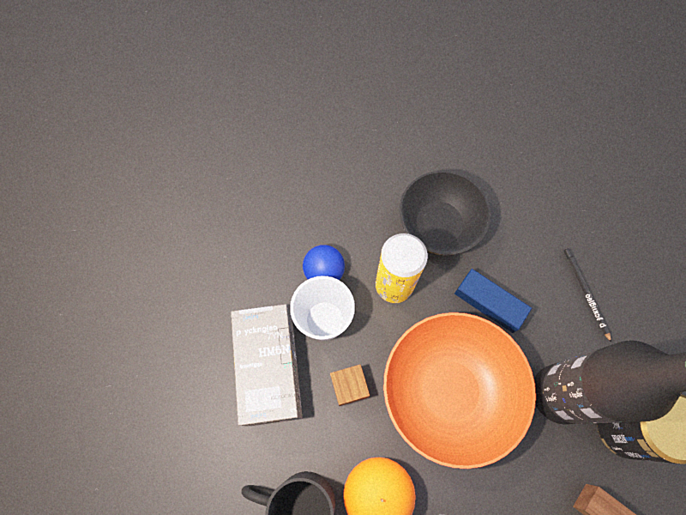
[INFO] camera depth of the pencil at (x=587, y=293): 706 mm
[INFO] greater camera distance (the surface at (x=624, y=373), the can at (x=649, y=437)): the can at (x=649, y=437)
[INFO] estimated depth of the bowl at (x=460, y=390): 669 mm
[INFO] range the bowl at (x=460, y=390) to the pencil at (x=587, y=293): 223 mm
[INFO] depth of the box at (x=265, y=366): 612 mm
